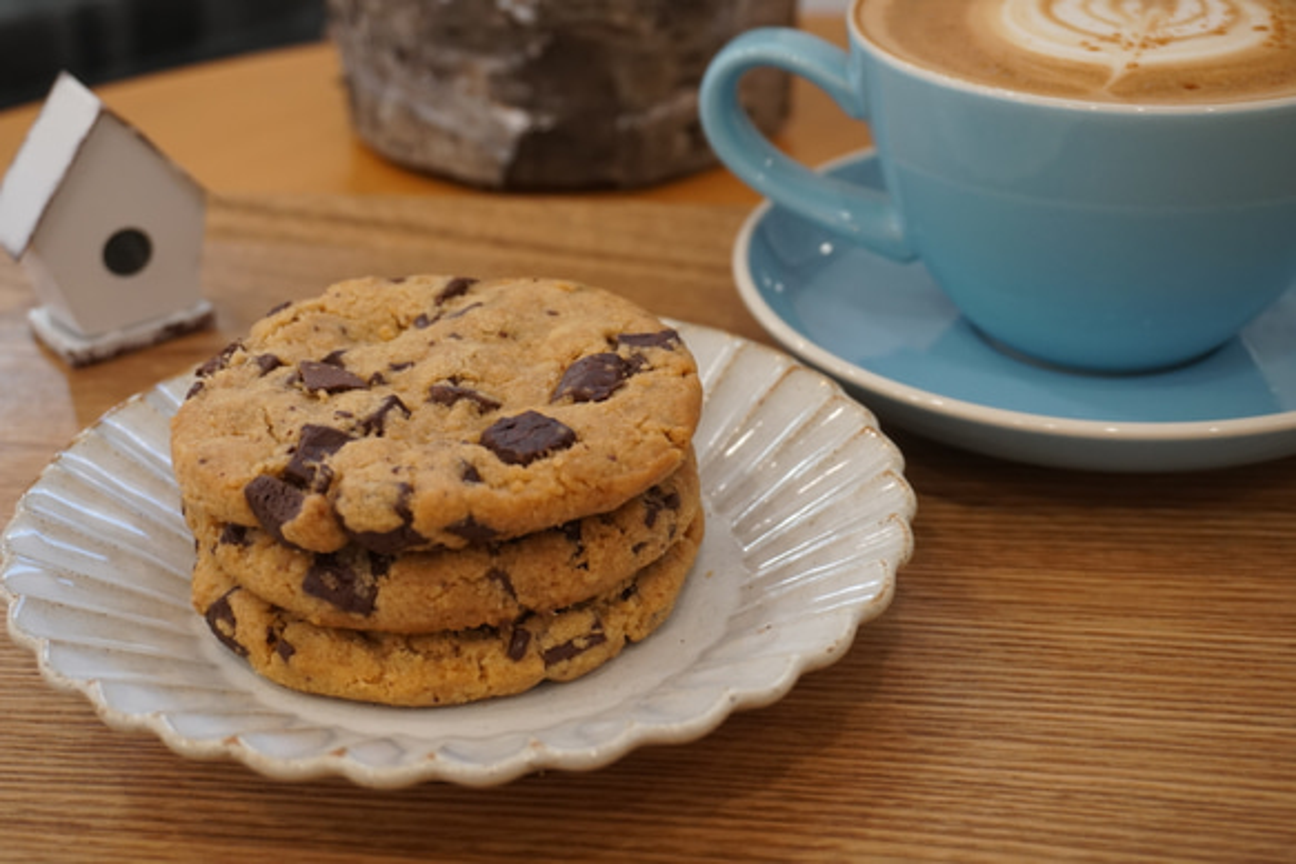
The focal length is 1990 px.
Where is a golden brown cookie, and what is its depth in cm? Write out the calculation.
Location: (434, 414)
Edge pixels: (172, 440), (696, 387)
Apparent span = √((696 − 172)² + (440 − 387)²) = 527 px
True span ≈ 7.8 cm
Distance from the camera = focal length × true span ÷ apparent span = 1990 × 7.8 ÷ 527 = 29.5 cm
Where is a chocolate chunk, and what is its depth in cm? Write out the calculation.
Location: (525, 438)
Edge pixels: (481, 440), (574, 434)
Apparent span = √((574 − 481)² + (440 − 434)²) = 93 px
True span ≈ 1.3 cm
Distance from the camera = focal length × true span ÷ apparent span = 1990 × 1.3 ÷ 93 = 27.8 cm
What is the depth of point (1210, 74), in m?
0.335
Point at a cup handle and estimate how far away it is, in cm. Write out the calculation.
Location: (779, 167)
Edge pixels: (730, 43), (901, 260)
Apparent span = √((901 − 730)² + (260 − 43)²) = 276 px
True span ≈ 5.5 cm
Distance from the camera = focal length × true span ÷ apparent span = 1990 × 5.5 ÷ 276 = 39.7 cm
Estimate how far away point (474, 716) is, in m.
0.284
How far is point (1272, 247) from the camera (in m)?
0.344
